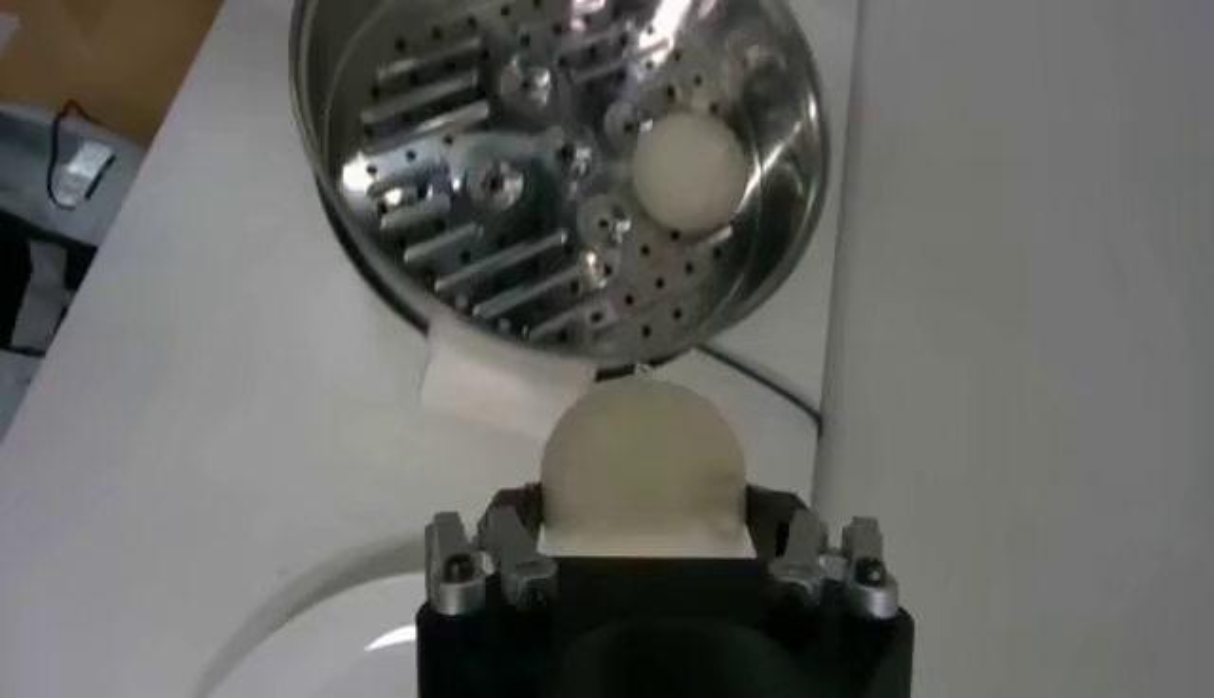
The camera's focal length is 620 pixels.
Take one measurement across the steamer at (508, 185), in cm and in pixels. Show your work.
Physical size ≈ 26.6 cm
Endpoints: (319, 185), (826, 185)
Size in pixels = 826 − 319 = 507 px
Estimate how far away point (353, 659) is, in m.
0.42
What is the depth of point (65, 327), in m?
0.43
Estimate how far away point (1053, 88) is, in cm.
42.2
